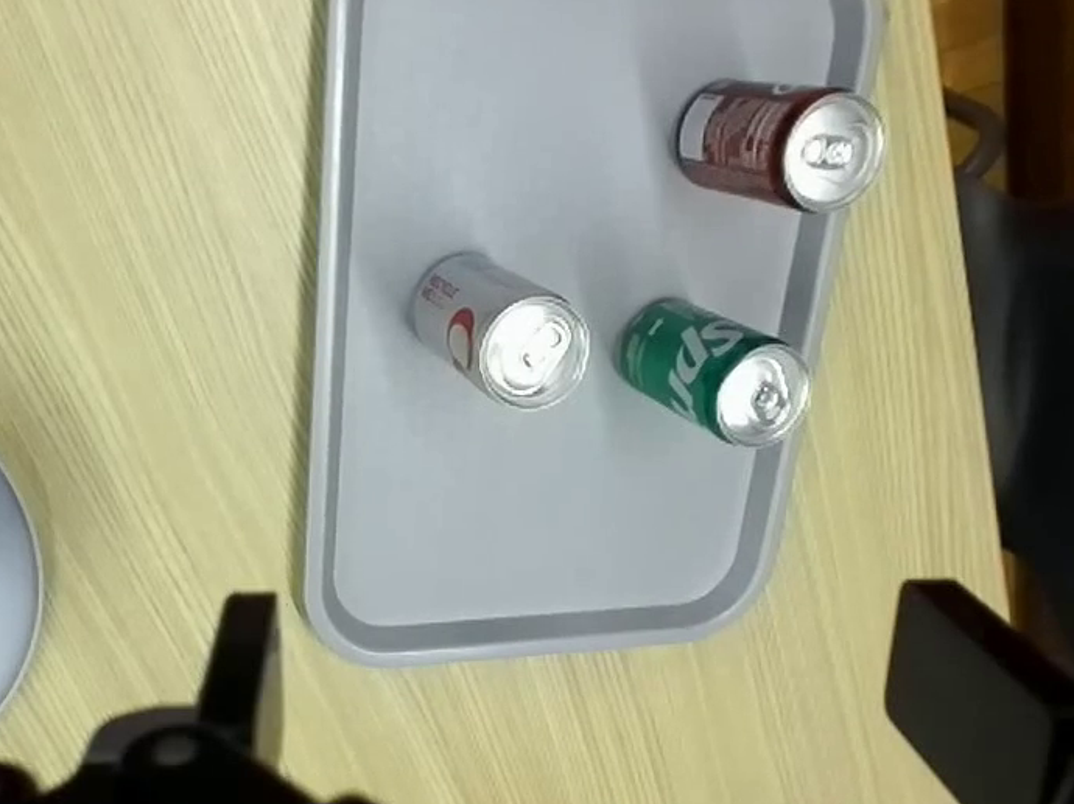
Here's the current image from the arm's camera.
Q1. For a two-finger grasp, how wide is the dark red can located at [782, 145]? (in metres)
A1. ~0.054 metres

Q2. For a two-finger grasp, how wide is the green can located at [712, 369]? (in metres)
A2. ~0.054 metres

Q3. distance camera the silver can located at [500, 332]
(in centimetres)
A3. ~51.4 centimetres

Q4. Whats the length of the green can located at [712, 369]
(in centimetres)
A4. ~10.9 centimetres

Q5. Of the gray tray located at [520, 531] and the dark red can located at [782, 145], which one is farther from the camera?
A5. the gray tray

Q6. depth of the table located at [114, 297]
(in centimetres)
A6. ~56.9 centimetres

